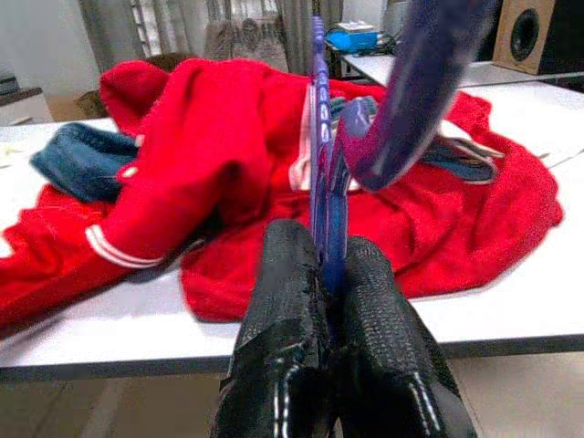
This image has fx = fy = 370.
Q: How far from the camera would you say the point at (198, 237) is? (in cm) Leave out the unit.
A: 29.7
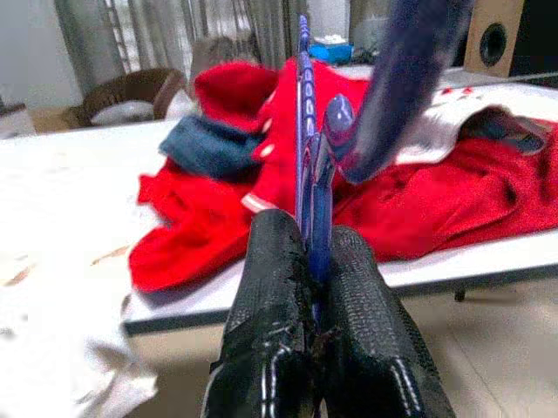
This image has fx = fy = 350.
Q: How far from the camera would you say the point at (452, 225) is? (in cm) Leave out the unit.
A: 28.9
